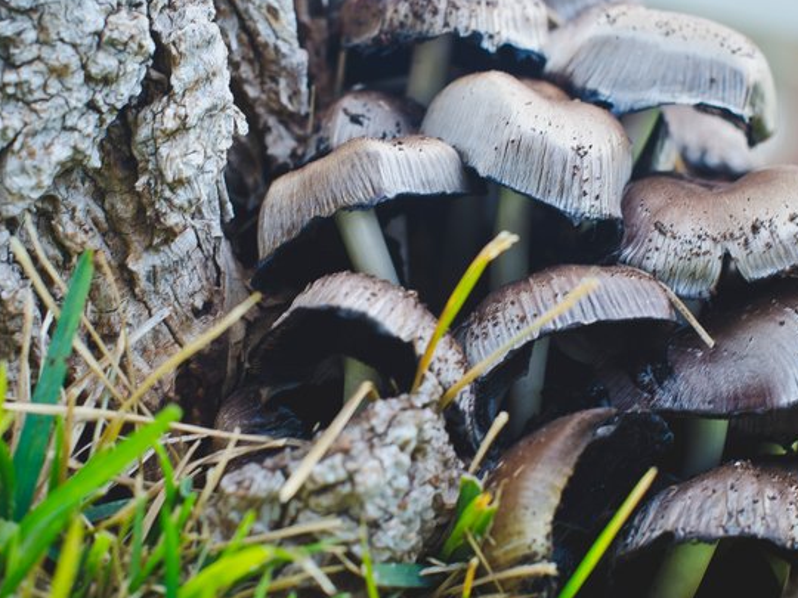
Prompt: Which of the green grass blade at (49, 390) and the point at (367, 254) is the camera farther from?
Response: point at (367, 254)

Prompt: Please identify which of the point at (241, 231) and the point at (436, 524) is nearest the camera.
Response: point at (436, 524)

Prompt: How far are the mushroom stem at (676, 588) and the green grass blade at (49, 390) from each other? I need it in cm. Round it.
Response: 12

Prompt: So how far away from us is the mushroom at (739, 228) in this picture? I need it in cm. Round it.
Response: 26

Prompt: What is the distance between the camera and the mushroom stem at (676, 588)? I need it in cm. Round it.
Response: 25

Prompt: So how far away from us is the point at (398, 462) in this picture? I need it in cm. Round it.
Response: 23

Prompt: Please give distance of the point at (367, 254) from the mushroom at (739, 228). I need it in cm. Round it.
Response: 7

